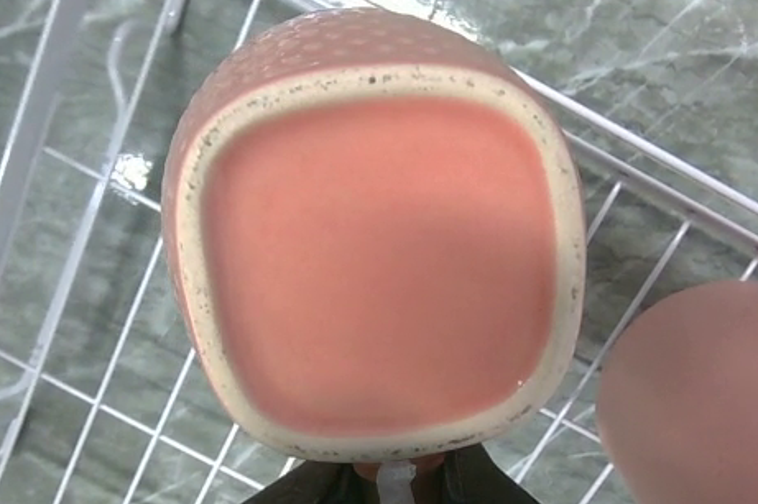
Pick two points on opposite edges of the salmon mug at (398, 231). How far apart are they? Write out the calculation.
Actual size ≈ 5.9 cm
Edges: (168, 253), (583, 215)
Apparent size = √((583 − 168)² + (253 − 215)²) = 417 px
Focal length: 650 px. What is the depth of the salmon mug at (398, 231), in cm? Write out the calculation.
Distance = focal length × actual size / apparent size = 650 × 5.9 / 417 = 9.2 cm
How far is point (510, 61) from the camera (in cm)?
24.6
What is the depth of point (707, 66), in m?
0.240
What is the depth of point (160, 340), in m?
0.295
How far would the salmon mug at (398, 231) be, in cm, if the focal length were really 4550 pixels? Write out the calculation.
Distance = focal length × actual size / apparent size = 4550 × 5.9 / 417 = 64.4 cm
